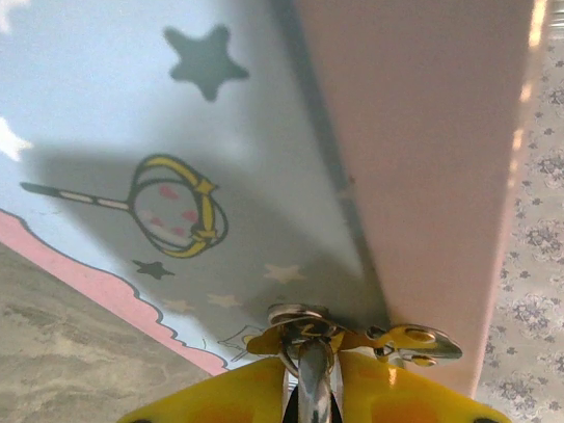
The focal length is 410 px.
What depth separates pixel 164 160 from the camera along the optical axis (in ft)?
0.192

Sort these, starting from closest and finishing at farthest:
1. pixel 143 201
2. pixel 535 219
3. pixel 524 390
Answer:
pixel 143 201 → pixel 524 390 → pixel 535 219

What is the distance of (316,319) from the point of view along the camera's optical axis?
0.080m

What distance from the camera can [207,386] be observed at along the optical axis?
7.4cm

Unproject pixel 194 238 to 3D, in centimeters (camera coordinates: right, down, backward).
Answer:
(-1.5, 0.5, -7.2)

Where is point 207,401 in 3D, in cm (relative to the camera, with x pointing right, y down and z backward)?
(-1.3, 3.3, -7.0)

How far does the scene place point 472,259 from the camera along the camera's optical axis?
0.061 meters

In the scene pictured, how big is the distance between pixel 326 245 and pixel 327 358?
0.023 m

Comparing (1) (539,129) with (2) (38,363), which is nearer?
(2) (38,363)

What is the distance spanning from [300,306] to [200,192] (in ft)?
0.109

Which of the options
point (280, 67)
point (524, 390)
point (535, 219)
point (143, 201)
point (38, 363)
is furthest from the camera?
point (535, 219)

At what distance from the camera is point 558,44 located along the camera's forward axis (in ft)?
2.117

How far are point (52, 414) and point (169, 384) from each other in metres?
0.047

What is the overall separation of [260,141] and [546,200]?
687 mm

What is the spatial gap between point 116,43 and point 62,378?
0.350 feet

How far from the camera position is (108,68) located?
0.161 feet

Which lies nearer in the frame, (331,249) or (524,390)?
(331,249)

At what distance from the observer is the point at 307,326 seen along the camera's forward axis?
0.080 meters

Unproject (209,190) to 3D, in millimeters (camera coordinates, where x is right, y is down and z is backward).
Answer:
(-11, -3, -62)

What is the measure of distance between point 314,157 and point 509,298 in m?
0.656

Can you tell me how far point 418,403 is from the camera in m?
0.068

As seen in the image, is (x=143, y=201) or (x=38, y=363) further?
(x=38, y=363)

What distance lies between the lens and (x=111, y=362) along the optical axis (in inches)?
5.17
